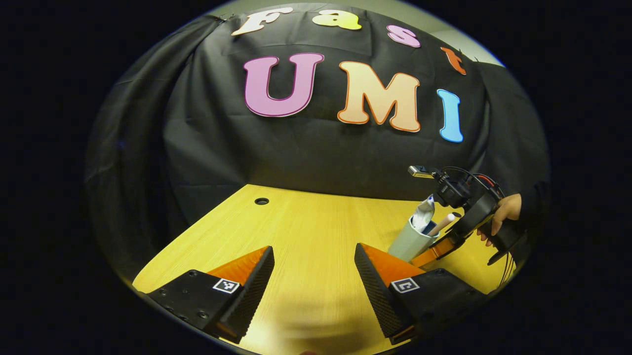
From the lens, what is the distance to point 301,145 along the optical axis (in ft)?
1.86

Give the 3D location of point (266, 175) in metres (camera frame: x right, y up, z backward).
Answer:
(-0.207, 0.022, -0.636)

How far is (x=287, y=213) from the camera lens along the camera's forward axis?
0.49m

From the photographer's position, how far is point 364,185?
623 millimetres

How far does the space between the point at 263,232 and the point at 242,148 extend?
1.316 ft

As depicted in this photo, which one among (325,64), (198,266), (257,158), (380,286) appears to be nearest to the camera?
(380,286)

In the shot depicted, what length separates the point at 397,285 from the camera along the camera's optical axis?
0.06 metres

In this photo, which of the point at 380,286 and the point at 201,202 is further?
the point at 201,202

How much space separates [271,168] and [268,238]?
0.34 metres

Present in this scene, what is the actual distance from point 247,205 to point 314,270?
0.35 m

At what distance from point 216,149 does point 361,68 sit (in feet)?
2.27

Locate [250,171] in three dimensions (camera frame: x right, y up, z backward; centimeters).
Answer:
(-28.2, 4.2, -63.3)

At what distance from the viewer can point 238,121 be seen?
0.53 m

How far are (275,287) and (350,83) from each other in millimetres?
685

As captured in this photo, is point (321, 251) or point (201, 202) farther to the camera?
point (201, 202)

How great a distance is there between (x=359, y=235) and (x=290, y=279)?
239mm

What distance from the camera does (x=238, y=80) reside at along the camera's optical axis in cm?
46.4

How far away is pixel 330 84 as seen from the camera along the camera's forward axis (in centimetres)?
46.5

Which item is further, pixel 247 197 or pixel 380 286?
pixel 247 197

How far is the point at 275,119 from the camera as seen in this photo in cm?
52.9

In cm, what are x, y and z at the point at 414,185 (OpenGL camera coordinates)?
(43.0, -2.6, -59.8)

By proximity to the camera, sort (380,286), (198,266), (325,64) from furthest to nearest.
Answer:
1. (325,64)
2. (198,266)
3. (380,286)

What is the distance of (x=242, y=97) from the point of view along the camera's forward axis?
19.47 inches
